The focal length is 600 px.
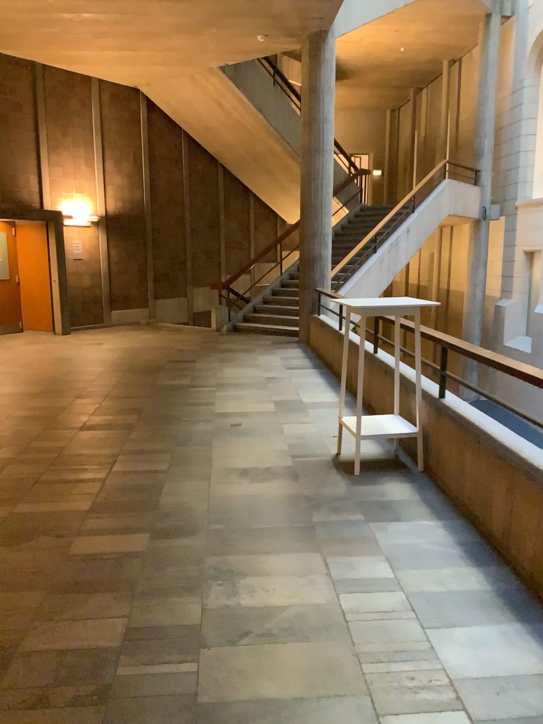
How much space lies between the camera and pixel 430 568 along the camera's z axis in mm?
2918

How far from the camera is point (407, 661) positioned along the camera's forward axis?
2.25 meters

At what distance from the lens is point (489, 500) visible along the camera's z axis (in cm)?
322

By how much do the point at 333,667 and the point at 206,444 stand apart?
8.69 feet

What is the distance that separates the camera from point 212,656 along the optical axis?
2.28 m

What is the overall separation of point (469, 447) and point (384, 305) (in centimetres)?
108

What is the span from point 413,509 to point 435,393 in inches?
36.1

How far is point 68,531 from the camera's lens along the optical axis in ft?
10.8

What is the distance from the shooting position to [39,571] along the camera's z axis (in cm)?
288

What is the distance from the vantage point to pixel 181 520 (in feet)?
11.2

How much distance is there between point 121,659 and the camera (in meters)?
2.26

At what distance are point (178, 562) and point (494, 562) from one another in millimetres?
1568

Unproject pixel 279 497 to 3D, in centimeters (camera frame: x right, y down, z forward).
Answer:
(6, 89, 374)

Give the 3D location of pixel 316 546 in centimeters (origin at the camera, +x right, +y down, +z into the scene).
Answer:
(24, 100, 314)

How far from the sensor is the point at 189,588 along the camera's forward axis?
2742 mm

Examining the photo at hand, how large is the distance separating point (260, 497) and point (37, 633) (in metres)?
1.61

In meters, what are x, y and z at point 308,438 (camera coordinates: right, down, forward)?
(0.31, 0.68, 4.86)

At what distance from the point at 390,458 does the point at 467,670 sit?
7.32 ft
